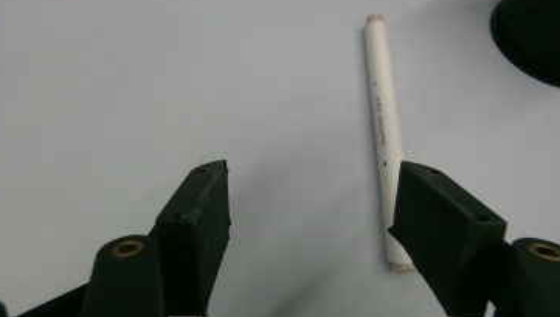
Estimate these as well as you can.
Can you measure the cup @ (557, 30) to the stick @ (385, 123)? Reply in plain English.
Close to 13.4 centimetres.
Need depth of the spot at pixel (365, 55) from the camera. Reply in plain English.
Close to 20.3 centimetres.
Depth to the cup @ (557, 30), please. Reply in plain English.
It's roughly 20.3 centimetres from the lens.
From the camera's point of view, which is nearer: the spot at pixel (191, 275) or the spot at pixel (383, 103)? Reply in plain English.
The spot at pixel (191, 275).
